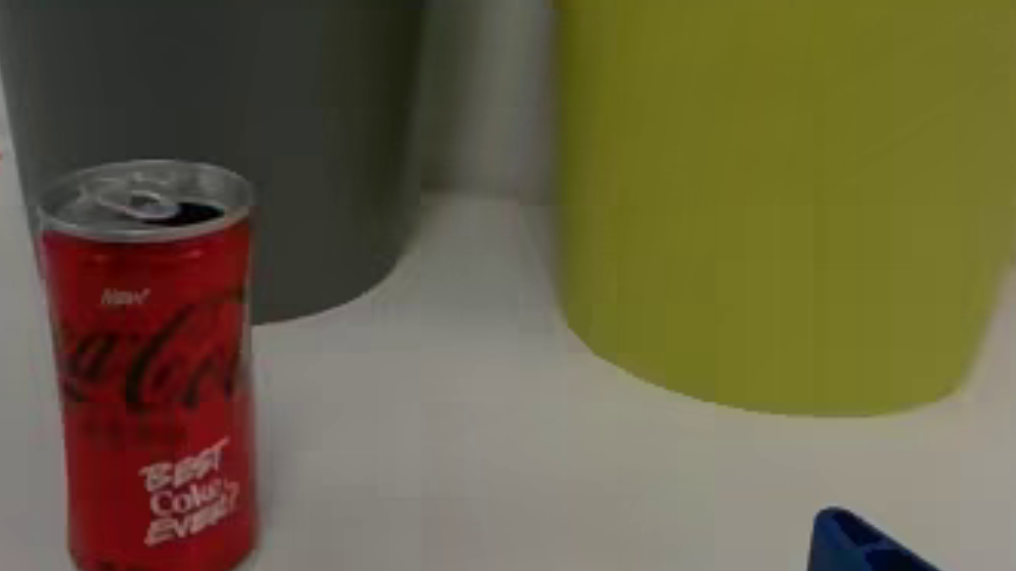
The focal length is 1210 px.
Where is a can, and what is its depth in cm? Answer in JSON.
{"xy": [148, 290], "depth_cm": 27.3}
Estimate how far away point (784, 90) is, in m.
0.366
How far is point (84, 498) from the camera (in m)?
0.299
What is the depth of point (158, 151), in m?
0.428
